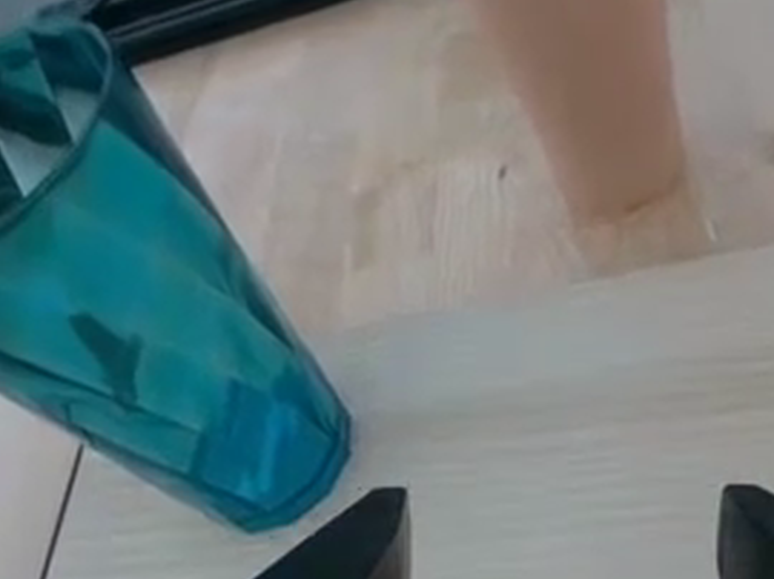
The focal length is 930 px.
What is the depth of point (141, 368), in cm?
24.4
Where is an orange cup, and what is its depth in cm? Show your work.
Pixel: (560, 21)
Edge pixels: (491, 45), (665, 25)
Span in the image = √((665 - 491)² + (45 - 25)²) = 175 px
Physical span ≈ 6.6 cm
Depth = focal length × physical span / span in the image = 930 × 6.6 / 175 = 35.1 cm
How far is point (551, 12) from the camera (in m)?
0.326
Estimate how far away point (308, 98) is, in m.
0.546
